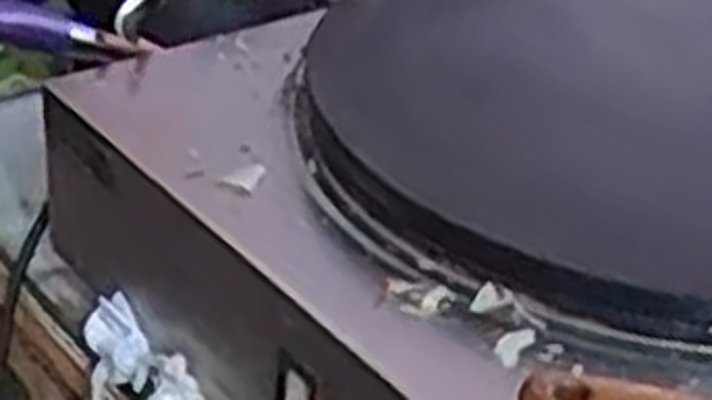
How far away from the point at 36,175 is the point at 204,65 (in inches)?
6.57

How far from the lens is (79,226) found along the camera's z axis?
748 mm

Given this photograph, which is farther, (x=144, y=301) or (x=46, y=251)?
(x=46, y=251)

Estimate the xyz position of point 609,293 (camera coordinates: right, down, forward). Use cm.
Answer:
(10.6, 3.9, 59.9)

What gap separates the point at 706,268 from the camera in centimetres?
68.3

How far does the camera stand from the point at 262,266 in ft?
2.007

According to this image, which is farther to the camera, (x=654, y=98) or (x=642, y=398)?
(x=654, y=98)

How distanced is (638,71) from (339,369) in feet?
0.888

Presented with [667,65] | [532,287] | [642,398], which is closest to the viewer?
[642,398]

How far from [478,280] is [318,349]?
76 millimetres

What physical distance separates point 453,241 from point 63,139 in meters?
0.240

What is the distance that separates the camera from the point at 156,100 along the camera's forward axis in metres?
0.747

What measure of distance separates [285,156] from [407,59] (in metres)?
0.138

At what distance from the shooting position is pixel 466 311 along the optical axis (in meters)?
0.604

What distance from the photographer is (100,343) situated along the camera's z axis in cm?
73.9

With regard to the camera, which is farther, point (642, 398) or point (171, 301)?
point (171, 301)

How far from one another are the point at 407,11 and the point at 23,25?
237 mm

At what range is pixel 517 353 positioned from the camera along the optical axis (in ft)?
1.929

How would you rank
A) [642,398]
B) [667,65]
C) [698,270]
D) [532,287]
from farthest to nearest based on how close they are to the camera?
[667,65] → [698,270] → [532,287] → [642,398]

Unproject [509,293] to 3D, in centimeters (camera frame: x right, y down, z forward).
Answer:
(6.5, 4.0, 60.5)

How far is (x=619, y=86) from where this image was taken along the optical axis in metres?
0.742

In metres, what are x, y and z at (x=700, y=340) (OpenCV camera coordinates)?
(0.142, 0.058, 0.593)

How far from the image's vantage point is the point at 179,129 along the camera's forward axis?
721 millimetres
